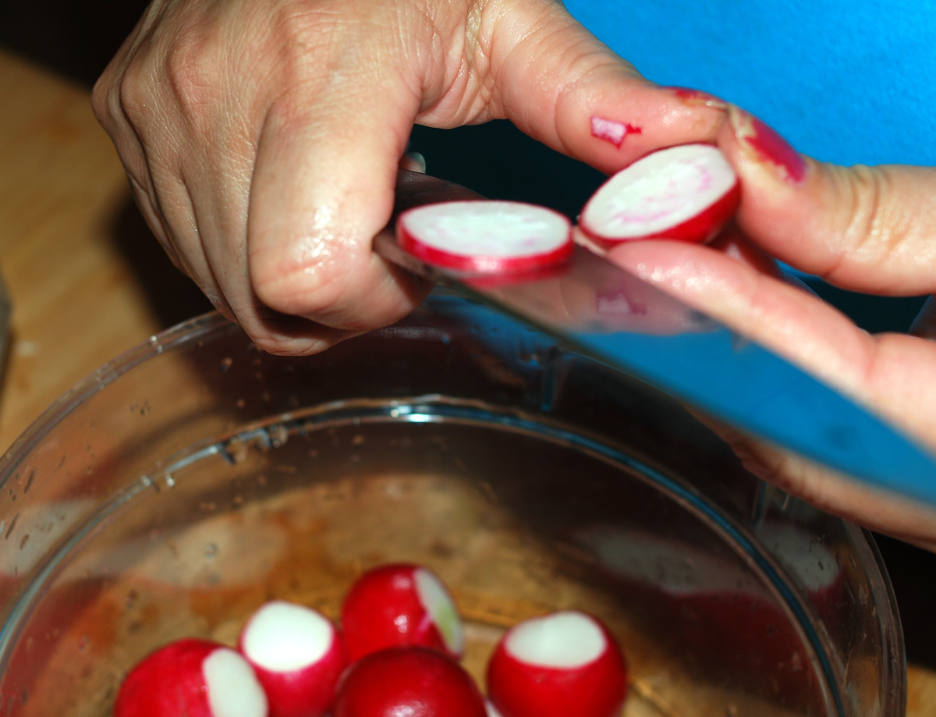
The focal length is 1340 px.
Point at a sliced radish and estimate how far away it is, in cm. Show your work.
Location: (487, 235)
Edges: (397, 231), (571, 240)
Apparent size = √((571 - 397)² + (240 - 231)²) = 174 px
Physical size ≈ 3.2 cm
Depth = focal length · physical size / apparent size = 1340 · 3.2 / 174 = 24.6 cm
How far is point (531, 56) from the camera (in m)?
0.294
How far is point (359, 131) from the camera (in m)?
0.262
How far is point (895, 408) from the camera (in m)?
0.248
